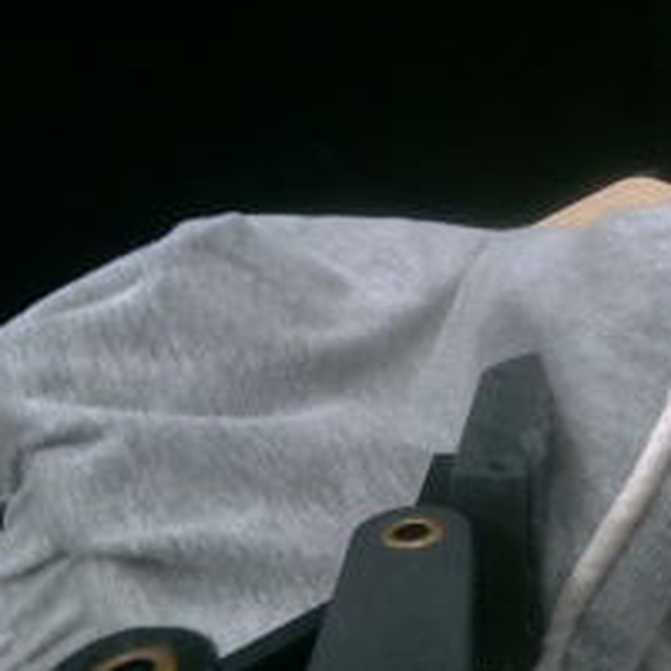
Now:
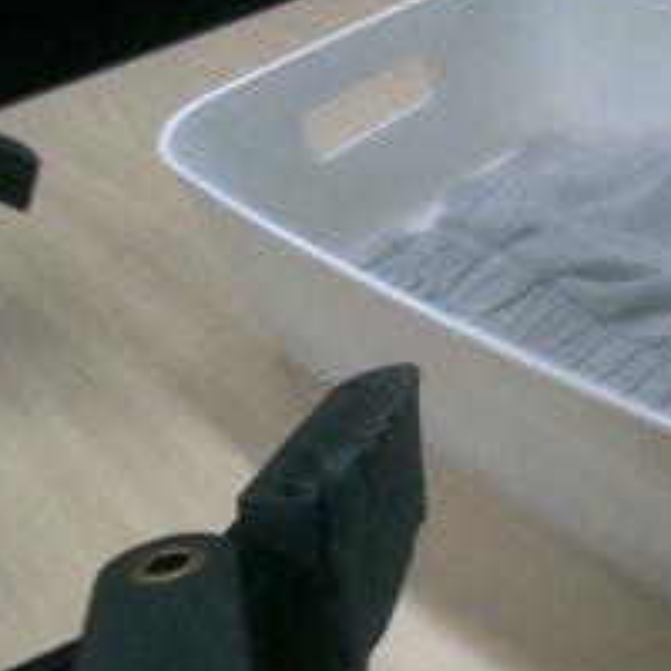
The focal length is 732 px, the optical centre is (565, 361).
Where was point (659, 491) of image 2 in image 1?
out of view
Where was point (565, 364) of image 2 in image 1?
out of view
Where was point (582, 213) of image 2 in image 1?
out of view
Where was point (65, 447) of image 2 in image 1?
out of view
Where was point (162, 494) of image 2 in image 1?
out of view
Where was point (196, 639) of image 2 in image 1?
on the gripper
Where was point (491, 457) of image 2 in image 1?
out of view
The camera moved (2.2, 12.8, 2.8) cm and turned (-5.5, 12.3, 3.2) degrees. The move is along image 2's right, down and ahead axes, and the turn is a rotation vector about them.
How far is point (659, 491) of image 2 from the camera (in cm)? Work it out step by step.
In image 1: out of view, so can't triangulate
Depth: about 16.3 cm
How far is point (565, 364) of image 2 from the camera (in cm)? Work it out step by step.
In image 1: out of view, so can't triangulate
Depth: about 23.4 cm
